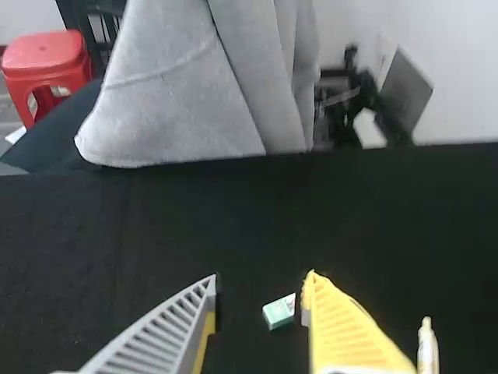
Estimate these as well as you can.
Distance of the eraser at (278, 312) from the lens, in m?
0.288 m.
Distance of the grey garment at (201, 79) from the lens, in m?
0.332 m.
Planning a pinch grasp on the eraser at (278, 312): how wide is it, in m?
0.026 m.
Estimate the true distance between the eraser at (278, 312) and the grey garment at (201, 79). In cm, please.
21.8 cm.
